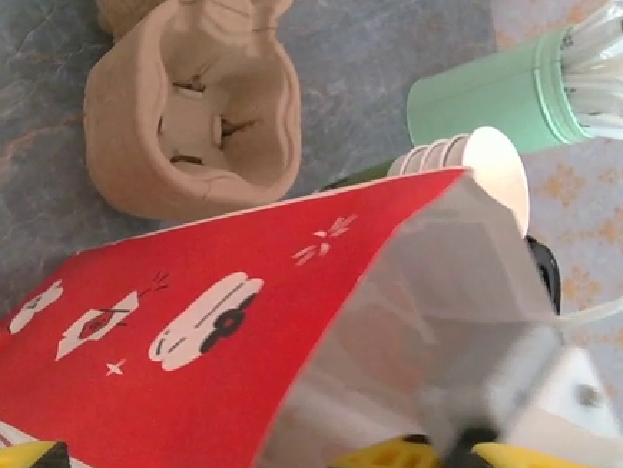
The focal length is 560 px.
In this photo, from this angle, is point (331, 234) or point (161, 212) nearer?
point (331, 234)

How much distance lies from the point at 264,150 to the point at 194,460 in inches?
9.58

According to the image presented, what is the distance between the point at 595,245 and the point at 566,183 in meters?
0.091

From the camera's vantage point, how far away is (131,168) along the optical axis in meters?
0.275

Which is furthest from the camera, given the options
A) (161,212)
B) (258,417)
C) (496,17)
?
(496,17)

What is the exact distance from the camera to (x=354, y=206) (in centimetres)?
16.2

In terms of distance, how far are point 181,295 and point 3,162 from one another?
0.651 ft

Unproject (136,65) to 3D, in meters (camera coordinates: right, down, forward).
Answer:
(-0.084, -0.081, 0.266)

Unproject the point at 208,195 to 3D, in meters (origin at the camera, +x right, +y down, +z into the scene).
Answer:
(-0.052, -0.019, 0.281)

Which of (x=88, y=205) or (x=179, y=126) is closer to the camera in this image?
(x=179, y=126)

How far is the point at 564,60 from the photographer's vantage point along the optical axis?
0.506m

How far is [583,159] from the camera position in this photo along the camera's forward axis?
2.586 ft

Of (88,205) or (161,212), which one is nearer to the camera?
(161,212)

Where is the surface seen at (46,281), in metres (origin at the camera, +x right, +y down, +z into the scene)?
(-0.153, 0.027, 0.312)

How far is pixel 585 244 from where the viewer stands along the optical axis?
2.608ft

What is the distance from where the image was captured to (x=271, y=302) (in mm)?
140

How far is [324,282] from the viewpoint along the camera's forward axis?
132 mm

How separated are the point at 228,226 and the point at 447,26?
0.577 meters

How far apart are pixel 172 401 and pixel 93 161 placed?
20.6 cm

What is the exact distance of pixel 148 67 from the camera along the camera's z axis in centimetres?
26.8

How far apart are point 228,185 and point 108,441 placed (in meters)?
0.176

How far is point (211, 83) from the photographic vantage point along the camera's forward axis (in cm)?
33.6

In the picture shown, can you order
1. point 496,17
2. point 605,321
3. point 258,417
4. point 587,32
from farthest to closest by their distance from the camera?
point 496,17 > point 605,321 > point 587,32 > point 258,417
